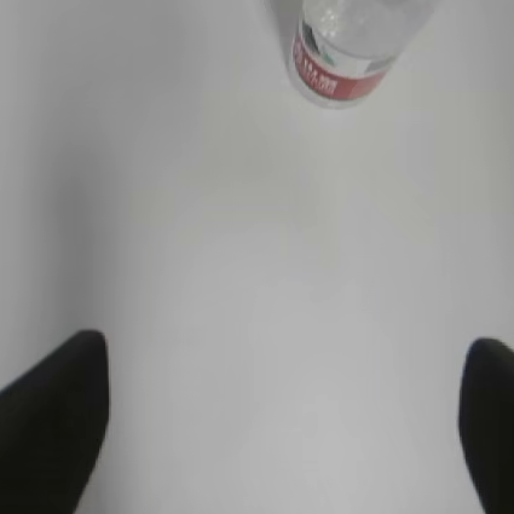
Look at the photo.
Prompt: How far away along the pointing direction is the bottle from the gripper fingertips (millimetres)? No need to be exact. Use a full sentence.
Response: The fingertips would draw even with the bottle after a forward move of 191 millimetres.

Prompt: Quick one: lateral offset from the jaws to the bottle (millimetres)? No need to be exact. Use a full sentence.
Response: Compared with the fingertips, the bottle sits off to the side by 33 millimetres right.

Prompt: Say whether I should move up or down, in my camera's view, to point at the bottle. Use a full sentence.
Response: For the fingers to point right at the bottle, the wrist-cam view says move up.

